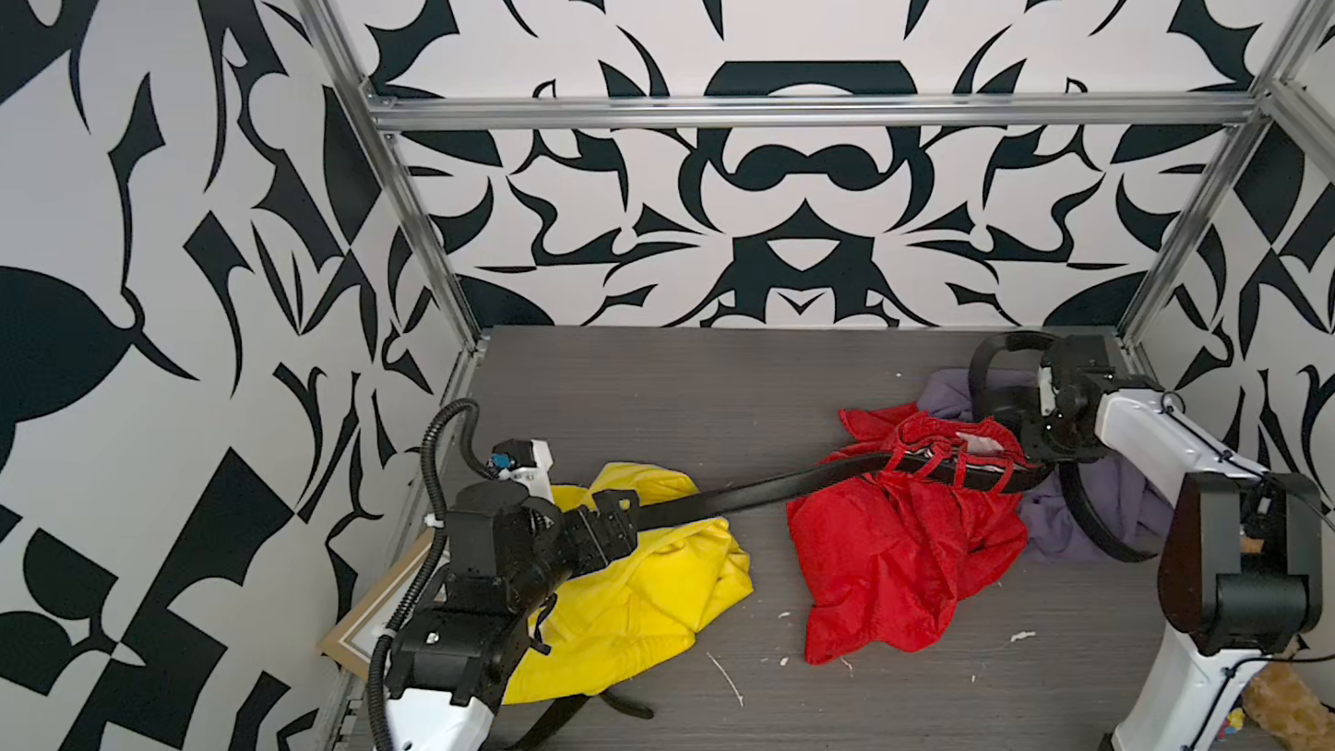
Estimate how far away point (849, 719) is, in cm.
83.5
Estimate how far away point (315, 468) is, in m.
0.867
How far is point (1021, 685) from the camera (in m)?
0.858
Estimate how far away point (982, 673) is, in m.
0.867
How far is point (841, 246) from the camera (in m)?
1.144
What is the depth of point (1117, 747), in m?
0.669
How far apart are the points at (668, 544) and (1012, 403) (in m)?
0.481
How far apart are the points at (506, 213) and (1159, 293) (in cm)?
107.0
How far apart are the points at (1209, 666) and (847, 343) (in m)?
0.796
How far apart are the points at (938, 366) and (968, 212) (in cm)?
26.4
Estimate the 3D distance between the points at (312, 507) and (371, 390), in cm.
19.4
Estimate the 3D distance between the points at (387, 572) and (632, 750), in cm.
40.9
